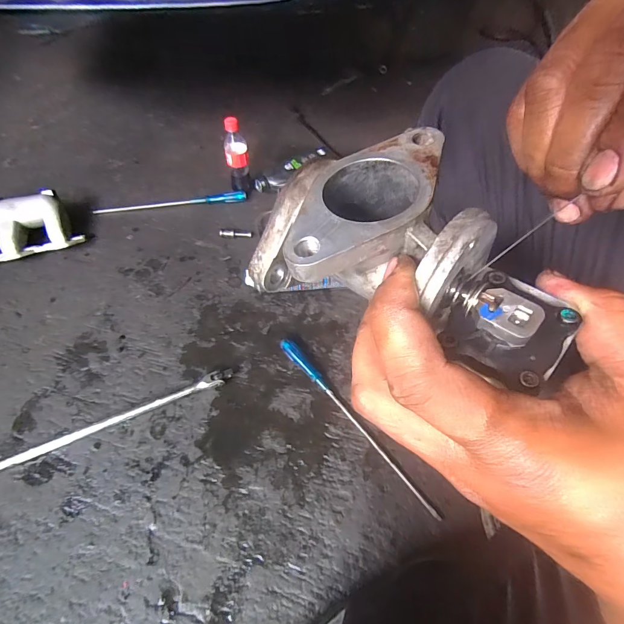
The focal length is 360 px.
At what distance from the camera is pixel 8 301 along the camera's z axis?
77.9 centimetres

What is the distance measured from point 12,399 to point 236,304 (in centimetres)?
44.5

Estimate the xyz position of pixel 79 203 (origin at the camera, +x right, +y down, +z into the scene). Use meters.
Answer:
(-0.606, -0.283, 0.934)

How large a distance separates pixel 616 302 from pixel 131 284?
33.43 inches

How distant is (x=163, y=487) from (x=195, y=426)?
0.339 ft

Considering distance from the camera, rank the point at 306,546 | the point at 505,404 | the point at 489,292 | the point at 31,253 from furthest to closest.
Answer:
1. the point at 31,253
2. the point at 306,546
3. the point at 489,292
4. the point at 505,404

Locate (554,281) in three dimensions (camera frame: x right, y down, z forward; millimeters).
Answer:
(112, -14, 166)

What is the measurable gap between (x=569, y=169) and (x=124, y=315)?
79.9cm

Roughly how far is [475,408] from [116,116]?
1455mm

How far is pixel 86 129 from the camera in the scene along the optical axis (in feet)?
3.729

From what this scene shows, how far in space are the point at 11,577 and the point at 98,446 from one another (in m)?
0.195

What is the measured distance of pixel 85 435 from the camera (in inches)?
24.35

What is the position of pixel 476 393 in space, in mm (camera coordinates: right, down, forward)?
(54, 27, 117)

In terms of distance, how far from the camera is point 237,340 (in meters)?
0.727

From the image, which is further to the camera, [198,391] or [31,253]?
[31,253]

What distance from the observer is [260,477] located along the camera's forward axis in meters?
0.590

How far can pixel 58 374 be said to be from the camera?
689mm

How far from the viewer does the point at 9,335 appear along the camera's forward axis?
0.738 metres

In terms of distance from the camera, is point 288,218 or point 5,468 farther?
point 5,468

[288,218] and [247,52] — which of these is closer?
[288,218]

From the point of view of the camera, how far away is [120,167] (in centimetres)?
101.8

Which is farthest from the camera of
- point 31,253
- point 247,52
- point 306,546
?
point 247,52

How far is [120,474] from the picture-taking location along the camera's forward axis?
595 mm
